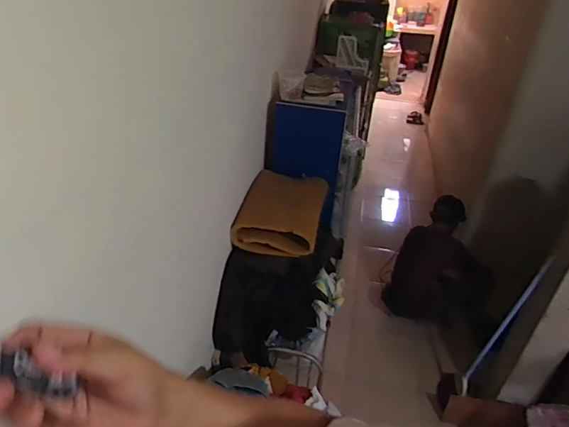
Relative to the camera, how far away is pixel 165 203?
4.830 feet

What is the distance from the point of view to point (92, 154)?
1.344 meters

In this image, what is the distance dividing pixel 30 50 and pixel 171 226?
0.652 meters

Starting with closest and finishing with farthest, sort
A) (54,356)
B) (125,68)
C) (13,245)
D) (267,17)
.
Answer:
(54,356) < (13,245) < (125,68) < (267,17)

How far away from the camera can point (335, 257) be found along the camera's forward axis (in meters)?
2.049

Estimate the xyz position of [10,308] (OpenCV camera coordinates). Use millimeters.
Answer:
(-738, 257, 1159)

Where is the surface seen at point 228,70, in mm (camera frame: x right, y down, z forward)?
(-231, -585, 1758)

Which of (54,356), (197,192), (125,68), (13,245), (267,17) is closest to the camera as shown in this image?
(54,356)

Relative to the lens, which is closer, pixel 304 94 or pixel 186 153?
pixel 186 153

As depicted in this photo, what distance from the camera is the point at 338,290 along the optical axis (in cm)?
187.4

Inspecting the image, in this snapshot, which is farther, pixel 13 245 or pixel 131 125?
pixel 131 125

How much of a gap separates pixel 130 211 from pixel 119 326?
370mm

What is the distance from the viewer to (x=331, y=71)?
8.214 feet

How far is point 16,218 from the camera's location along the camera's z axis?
1.173 meters

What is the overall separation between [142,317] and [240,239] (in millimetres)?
421

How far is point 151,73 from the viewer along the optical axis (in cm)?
144.0

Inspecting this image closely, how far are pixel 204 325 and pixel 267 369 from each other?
0.881 feet

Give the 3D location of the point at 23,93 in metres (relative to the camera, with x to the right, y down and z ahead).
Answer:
(-0.704, -0.324, 1.156)

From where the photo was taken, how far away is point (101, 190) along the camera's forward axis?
4.457 feet

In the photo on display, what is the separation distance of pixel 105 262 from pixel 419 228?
6.541 ft

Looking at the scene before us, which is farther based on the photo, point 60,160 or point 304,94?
point 304,94

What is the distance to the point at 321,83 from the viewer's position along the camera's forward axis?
6.145ft

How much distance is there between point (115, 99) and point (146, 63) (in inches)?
6.45
